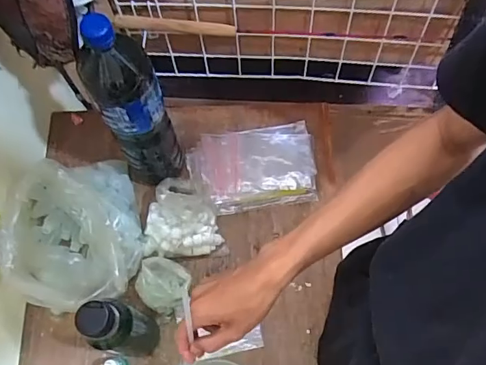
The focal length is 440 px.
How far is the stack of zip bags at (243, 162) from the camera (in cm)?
74.3
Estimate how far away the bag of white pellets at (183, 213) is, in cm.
68.8
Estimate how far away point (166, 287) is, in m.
0.63
